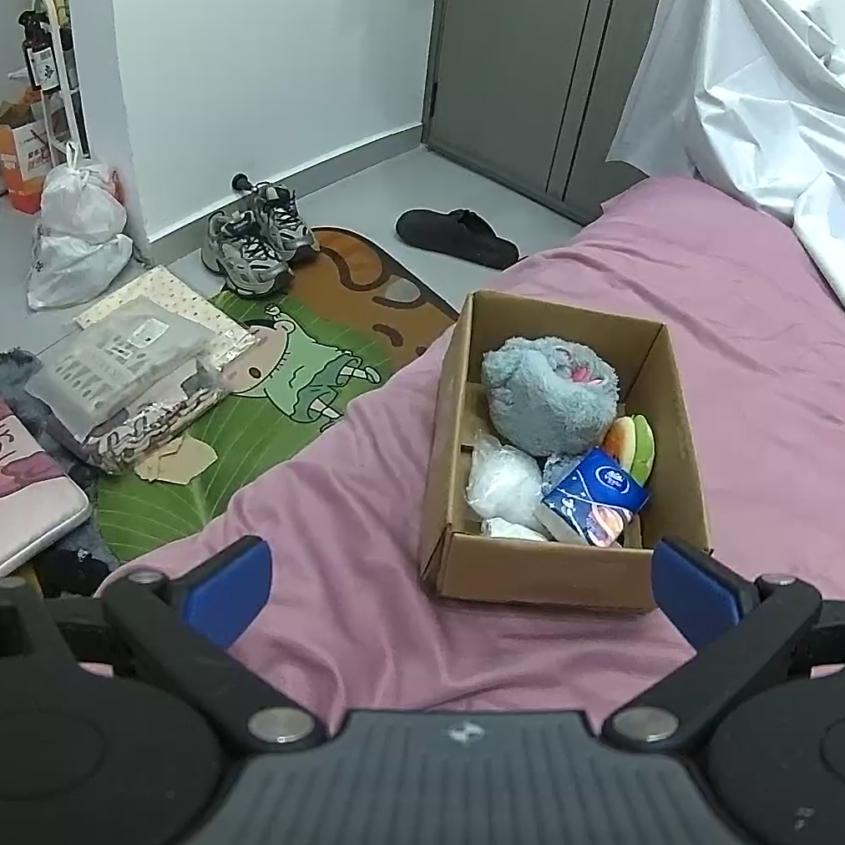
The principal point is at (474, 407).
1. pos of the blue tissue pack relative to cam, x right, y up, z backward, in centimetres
(7.4, -6.8, -36.1)
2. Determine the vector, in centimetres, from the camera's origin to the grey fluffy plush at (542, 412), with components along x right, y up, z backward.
(5.2, -1.1, -40.5)
